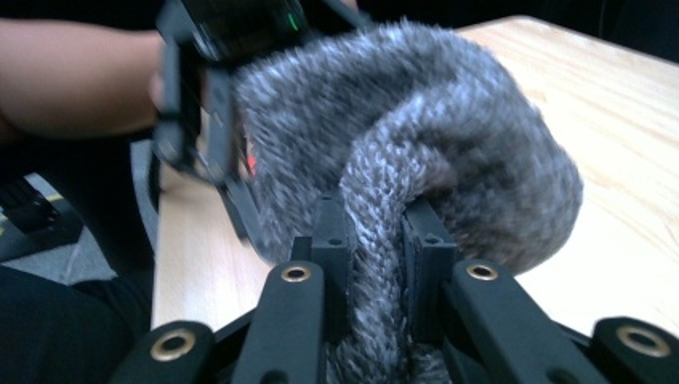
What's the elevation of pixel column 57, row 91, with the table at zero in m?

approx. 0.104 meters

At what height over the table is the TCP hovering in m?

approx. 0.122 meters

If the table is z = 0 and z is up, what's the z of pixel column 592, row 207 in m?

approx. 0.000 meters

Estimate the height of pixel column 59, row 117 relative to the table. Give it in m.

approx. 0.081 meters

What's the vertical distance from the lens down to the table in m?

approx. 0.204 meters

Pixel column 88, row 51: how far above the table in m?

approx. 0.126 meters

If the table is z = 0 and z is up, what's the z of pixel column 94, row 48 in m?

approx. 0.127 meters

